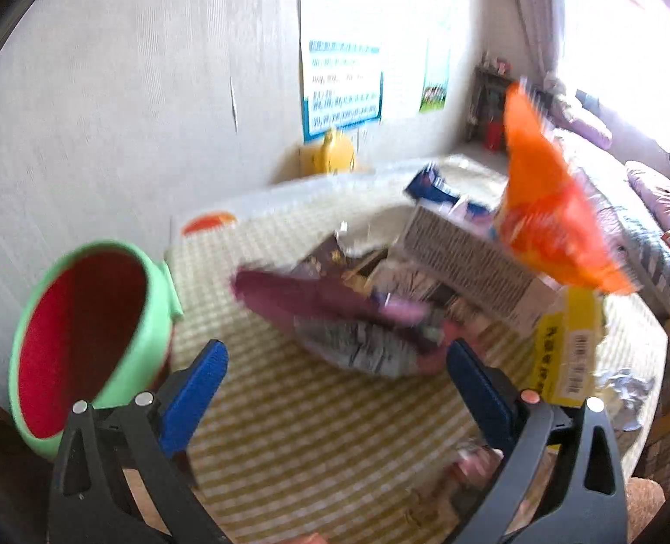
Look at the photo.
<question>i need the depth for the striped tablecloth at <321, 448></question>
<answer>13.5 centimeters</answer>
<question>Range to the orange snack bag at <547, 209>?</question>
<answer>10.1 centimeters</answer>
<question>Could you estimate how far the spot at pixel <448, 127> is from the camera?</question>
<answer>146.3 centimeters</answer>
<question>Is the grey carton at <469, 262> less than 9.2 centimeters from the camera? (yes/no)</question>
<answer>no</answer>
<question>Depth estimate for the spot at pixel <457, 131>, please.</question>
<answer>165.9 centimeters</answer>
